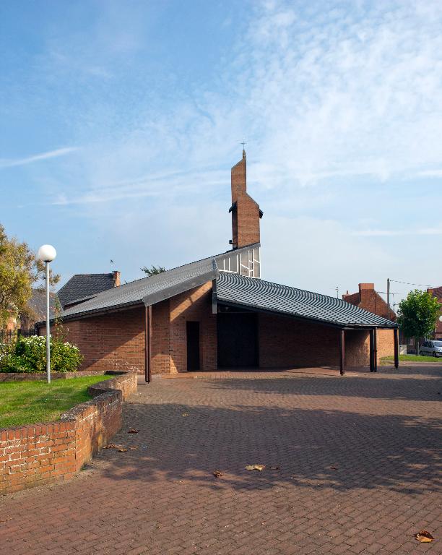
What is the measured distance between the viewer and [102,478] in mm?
6398

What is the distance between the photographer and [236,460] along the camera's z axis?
7152 mm

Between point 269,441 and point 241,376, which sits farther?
point 241,376

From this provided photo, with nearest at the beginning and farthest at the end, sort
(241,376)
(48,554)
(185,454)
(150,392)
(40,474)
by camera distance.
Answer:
(48,554) < (40,474) < (185,454) < (150,392) < (241,376)

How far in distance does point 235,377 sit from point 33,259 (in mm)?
9440

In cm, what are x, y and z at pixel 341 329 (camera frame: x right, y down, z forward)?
(458, 199, 1980)

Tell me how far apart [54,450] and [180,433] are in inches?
119

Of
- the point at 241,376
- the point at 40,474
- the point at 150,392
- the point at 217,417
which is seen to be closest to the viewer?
the point at 40,474

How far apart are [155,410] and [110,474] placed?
4.56 metres

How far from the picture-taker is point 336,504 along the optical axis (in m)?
5.42

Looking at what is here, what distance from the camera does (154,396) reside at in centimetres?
1338

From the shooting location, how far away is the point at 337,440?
27.3 feet

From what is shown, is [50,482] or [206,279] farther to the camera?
[206,279]

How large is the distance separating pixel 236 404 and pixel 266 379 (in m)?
5.86

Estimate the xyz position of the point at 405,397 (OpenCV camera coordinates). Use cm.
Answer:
(483, 315, 1360)

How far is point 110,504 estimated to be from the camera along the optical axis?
550 centimetres

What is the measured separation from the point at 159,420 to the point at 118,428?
1.15 meters

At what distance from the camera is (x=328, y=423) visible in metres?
9.83

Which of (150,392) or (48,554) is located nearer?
(48,554)

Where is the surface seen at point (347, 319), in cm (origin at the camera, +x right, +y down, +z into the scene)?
(515, 172, 2112)

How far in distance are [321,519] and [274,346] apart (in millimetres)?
18386

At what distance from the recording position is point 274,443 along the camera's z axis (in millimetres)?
8156

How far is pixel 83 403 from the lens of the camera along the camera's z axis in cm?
759
